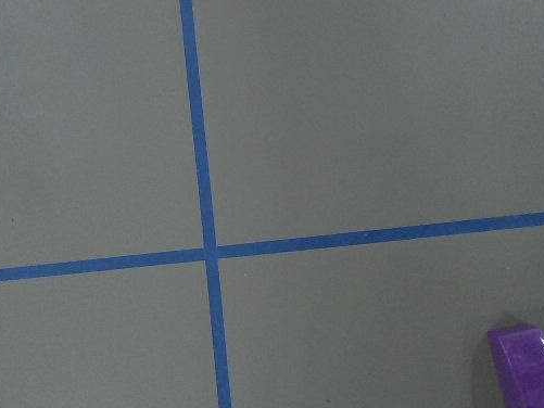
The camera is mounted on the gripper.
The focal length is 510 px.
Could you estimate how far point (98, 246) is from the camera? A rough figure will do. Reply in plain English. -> The depth is 0.40 metres.
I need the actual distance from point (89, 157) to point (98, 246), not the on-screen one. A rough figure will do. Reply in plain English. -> Best guess: 0.07 metres.
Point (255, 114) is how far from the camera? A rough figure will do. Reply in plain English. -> Its depth is about 0.40 metres.
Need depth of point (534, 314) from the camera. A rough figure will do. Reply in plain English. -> Depth: 0.39 metres.
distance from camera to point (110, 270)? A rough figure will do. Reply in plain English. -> Roughly 0.39 metres.
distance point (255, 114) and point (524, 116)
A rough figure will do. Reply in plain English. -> They're about 0.21 metres apart.
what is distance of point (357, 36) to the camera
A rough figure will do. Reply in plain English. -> About 0.41 metres from the camera.
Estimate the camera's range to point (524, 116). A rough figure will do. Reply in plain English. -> Somewhere near 0.40 metres.
